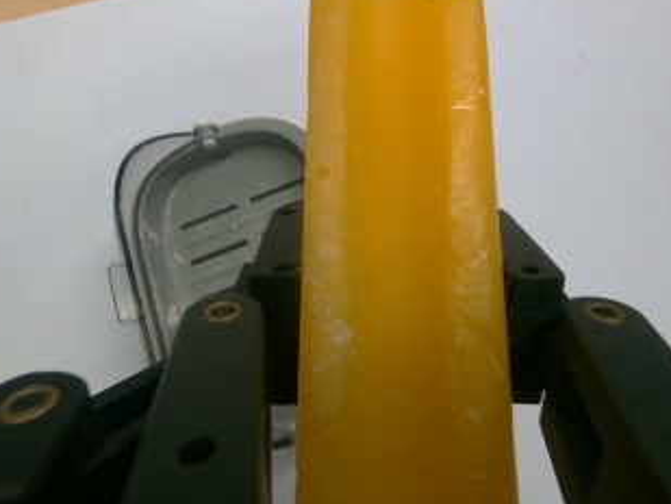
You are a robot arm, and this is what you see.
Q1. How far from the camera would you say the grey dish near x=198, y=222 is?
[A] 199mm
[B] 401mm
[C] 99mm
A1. A

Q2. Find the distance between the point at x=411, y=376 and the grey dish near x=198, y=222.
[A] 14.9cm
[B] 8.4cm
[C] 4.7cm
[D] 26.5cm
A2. A

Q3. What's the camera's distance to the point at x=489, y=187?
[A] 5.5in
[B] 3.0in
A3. B

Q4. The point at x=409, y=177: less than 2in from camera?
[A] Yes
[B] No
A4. B

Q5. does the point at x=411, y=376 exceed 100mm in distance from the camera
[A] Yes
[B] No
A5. B

